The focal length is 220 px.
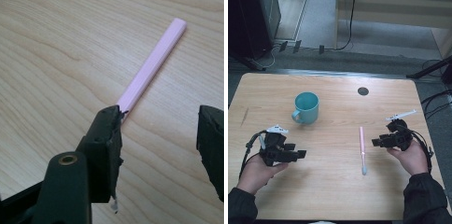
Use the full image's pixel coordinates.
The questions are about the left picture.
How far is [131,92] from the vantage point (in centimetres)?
16.7

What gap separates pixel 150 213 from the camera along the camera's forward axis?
14.4 cm

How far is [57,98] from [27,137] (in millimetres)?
41

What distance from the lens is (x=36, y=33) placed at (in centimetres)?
22.3

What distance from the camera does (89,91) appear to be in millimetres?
184

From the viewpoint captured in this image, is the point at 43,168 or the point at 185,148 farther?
the point at 43,168

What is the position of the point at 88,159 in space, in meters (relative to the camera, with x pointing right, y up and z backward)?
(-0.007, -0.016, -0.075)

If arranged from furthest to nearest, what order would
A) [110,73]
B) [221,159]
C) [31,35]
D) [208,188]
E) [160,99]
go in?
1. [31,35]
2. [110,73]
3. [160,99]
4. [208,188]
5. [221,159]

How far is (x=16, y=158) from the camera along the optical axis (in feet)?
0.640

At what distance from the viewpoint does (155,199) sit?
14.4cm

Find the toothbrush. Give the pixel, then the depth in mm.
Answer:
[154,66], 165 mm

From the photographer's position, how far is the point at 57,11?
0.724 feet

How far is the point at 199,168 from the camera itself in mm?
138

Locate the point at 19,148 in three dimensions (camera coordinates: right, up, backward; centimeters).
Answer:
(-7.7, -3.1, -19.7)

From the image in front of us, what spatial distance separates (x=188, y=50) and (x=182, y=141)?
0.228 ft

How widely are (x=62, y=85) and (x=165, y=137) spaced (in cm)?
9.9

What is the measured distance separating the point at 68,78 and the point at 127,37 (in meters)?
0.062

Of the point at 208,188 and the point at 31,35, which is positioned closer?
the point at 208,188
